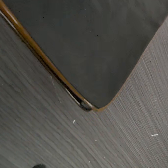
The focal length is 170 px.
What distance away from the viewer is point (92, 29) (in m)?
0.13

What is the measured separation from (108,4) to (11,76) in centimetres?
9.7

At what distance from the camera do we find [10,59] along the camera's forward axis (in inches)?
5.69

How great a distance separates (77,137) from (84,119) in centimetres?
1.8

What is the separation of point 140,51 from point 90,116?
0.09m

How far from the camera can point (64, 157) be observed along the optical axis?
0.17 meters

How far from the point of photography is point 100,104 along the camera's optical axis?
13.1 cm

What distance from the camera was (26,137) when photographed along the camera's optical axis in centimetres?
15.2

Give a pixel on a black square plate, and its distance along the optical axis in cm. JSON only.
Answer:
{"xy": [73, 16], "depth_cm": 12.4}

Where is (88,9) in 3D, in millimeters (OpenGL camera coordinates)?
(4, 55, -132)

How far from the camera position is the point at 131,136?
8.94 inches

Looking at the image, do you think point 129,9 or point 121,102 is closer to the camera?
point 129,9

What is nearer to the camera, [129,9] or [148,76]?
[129,9]

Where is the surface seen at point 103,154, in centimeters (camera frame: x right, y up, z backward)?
(2.5, -7.9, -20.0)

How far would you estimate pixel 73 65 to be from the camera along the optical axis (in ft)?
0.40

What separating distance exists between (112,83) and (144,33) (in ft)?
0.24

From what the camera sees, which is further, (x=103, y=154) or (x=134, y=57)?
(x=103, y=154)

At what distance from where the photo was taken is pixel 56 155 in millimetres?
167
